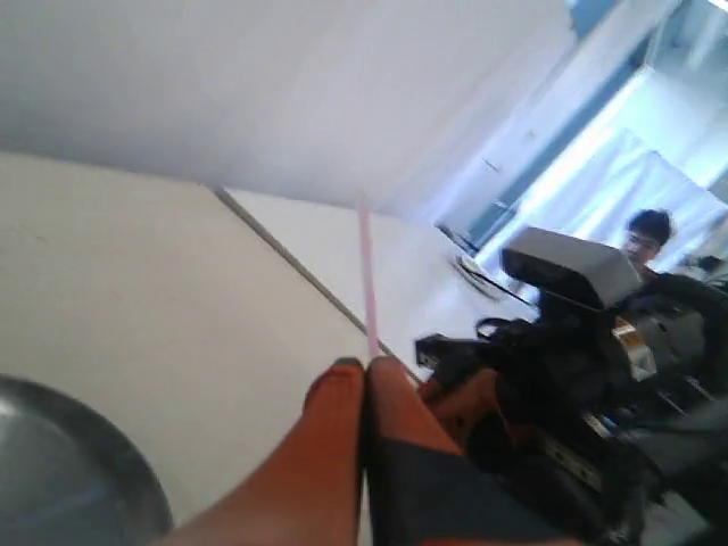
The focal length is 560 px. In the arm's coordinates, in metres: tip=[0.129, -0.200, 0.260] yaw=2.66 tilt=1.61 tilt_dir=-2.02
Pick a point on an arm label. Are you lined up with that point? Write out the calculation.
Arm label: pixel (628, 342)
Where the gripper would land if lowered vertically: below the picture
Offset right in the picture ≈ 0.169 m
Offset up in the picture ≈ 0.184 m
Picture right, in the arm's axes = (cos(yaw), sin(yaw)) = (cos(2.66), sin(2.66)) = (-0.886, 0.463)
Picture up, in the arm's axes = (-sin(yaw), cos(yaw)) = (-0.463, -0.886)
Move = offset right · picture right + offset up · picture up = 0.169 · (-0.886, 0.463) + 0.184 · (-0.463, -0.886) = (-0.235, -0.085) m
New position = tip + move = (0.129, -0.200) + (-0.235, -0.085) = (-0.106, -0.285) m
Length of the move = √((-0.235)² + (-0.085)²) = 0.250 m
Lined up (within 0.02 m)? 0.250 ≥ 0.02, so no
